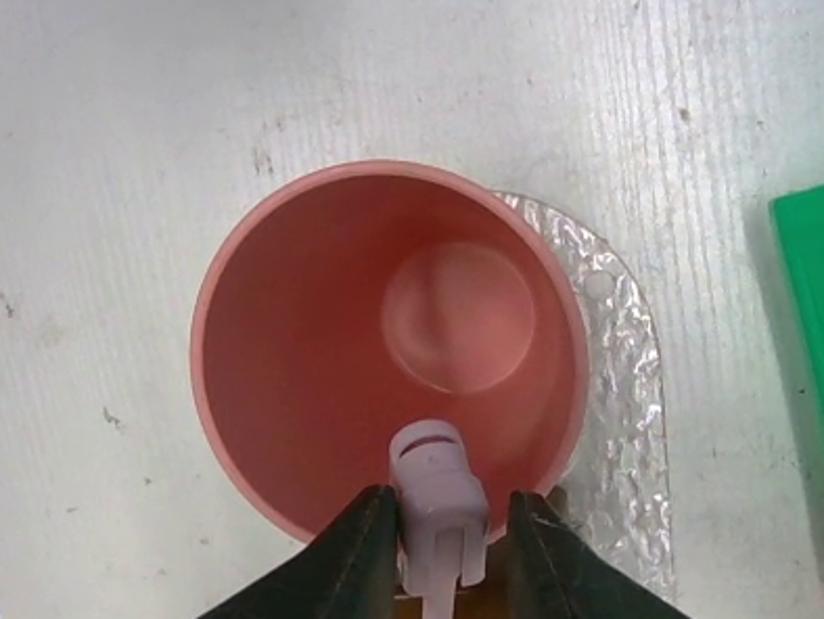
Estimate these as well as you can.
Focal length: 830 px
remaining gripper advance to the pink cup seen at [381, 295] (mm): 110
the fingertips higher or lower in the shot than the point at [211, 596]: higher
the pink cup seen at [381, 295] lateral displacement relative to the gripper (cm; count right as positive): -2.3
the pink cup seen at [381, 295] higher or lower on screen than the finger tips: higher
